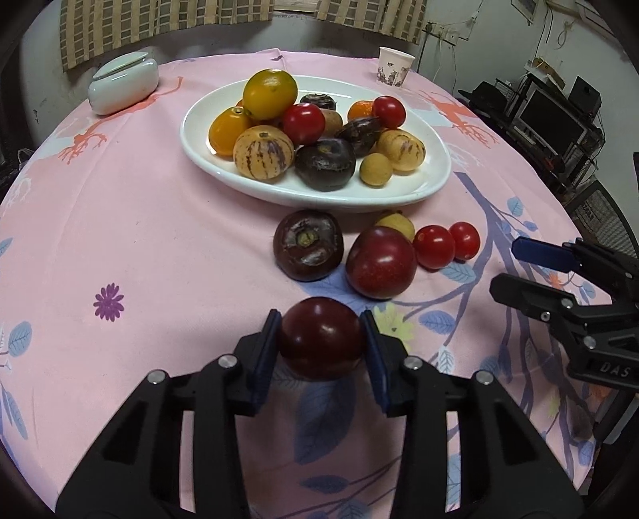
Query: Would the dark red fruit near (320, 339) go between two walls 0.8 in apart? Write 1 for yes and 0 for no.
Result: 0
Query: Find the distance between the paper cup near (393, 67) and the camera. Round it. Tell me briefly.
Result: 14 in or so.
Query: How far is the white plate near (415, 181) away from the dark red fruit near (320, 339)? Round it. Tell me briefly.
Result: Just about 7 in.
